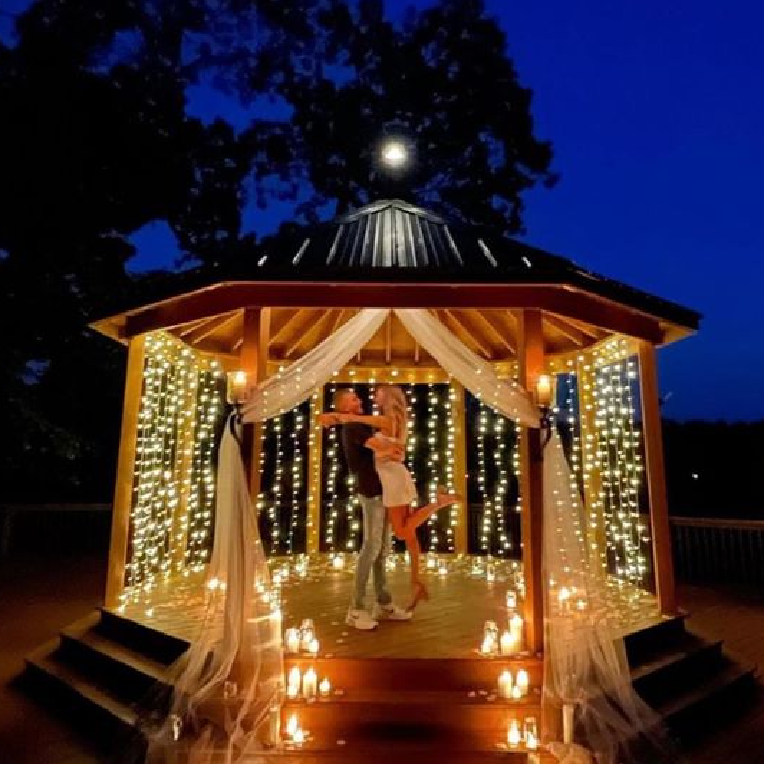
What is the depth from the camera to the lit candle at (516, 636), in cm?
446.5
